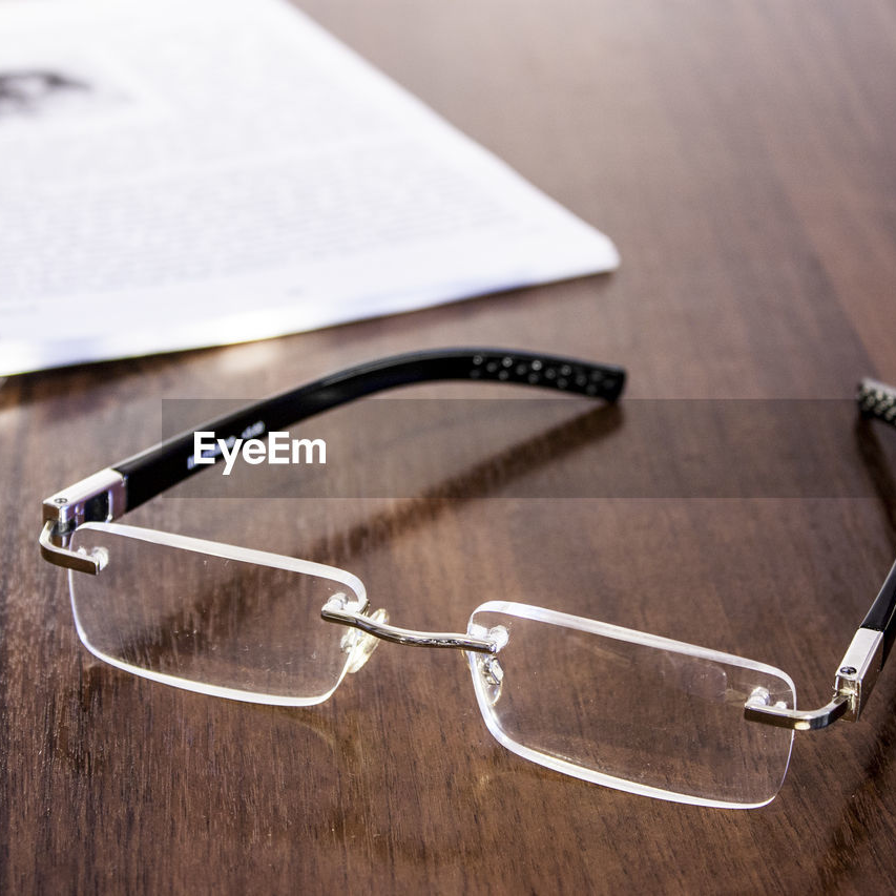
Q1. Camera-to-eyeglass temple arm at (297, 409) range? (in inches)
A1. About 12.1 inches from the camera.

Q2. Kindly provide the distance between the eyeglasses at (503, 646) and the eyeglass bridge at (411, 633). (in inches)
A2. ~0.5 inches

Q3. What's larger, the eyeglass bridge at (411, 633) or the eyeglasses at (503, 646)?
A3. The eyeglasses wins.

